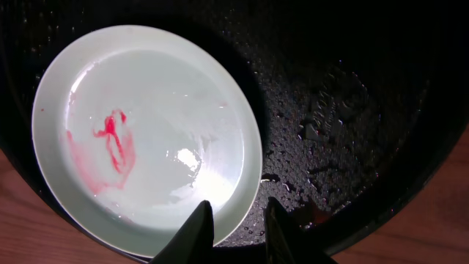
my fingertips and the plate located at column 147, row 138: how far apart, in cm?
~12.7 centimeters

